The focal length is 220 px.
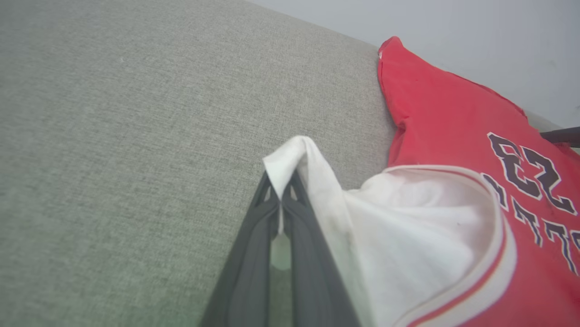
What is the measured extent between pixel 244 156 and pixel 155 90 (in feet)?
0.268

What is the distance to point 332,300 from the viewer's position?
54mm

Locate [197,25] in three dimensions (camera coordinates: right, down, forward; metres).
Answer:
(-0.095, -0.134, 0.230)

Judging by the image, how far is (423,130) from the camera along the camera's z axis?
0.655 feet

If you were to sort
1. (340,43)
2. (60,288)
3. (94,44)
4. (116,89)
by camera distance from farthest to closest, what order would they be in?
(340,43)
(94,44)
(116,89)
(60,288)

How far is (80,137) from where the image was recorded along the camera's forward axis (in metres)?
0.121

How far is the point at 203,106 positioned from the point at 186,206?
0.075 m

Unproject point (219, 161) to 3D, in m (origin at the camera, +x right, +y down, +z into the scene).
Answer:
(-0.041, 0.004, 0.134)

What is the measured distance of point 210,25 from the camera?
23.8cm

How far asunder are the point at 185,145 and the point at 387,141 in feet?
0.507

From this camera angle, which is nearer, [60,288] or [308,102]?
[60,288]

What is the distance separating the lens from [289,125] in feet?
0.550

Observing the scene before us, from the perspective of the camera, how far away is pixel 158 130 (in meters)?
0.136

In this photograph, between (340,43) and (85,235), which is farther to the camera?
(340,43)

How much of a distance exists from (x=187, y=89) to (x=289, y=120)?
78 millimetres

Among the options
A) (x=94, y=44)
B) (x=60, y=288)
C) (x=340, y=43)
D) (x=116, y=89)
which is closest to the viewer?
(x=60, y=288)

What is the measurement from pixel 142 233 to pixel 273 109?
117mm

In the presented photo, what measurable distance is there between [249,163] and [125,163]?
0.067 m

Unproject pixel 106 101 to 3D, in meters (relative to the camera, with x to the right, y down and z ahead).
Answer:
(-0.117, -0.034, 0.140)

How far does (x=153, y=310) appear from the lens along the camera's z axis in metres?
0.089

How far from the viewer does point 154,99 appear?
0.493 ft

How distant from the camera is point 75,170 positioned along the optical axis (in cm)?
11.0

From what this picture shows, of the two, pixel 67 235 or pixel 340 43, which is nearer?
pixel 67 235
